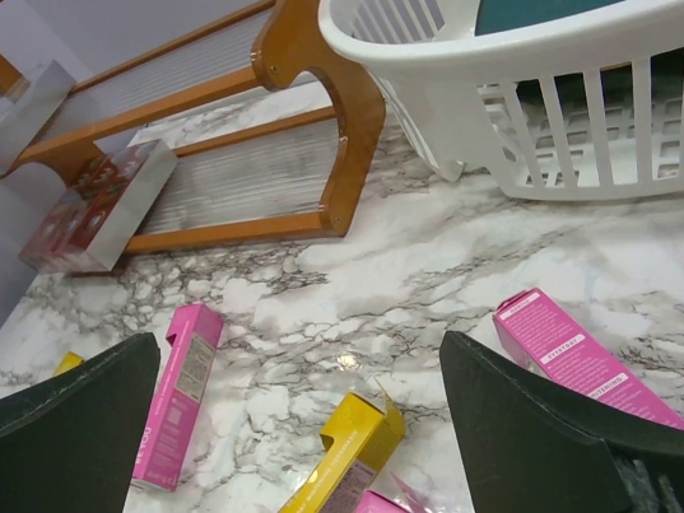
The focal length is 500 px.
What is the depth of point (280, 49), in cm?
39.6
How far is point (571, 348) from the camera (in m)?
0.272
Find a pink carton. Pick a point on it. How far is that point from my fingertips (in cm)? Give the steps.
Where the fingertips would meet: at (296, 345), depth: about 14.9 cm
Pink carton: at (195, 327), depth: about 44.9 cm
Forward = object depth - fingertip depth = 44.9 - 14.9 = 30.0 cm
Right of the fingertips: about -10.3 cm
Down from the fingertips: about 2.4 cm
Distance = sqrt(forward^2 + right^2 + down^2) = sqrt(30.0^2 + (-10.3)^2 + 2.4^2) = 31.8 cm
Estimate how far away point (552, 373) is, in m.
0.269
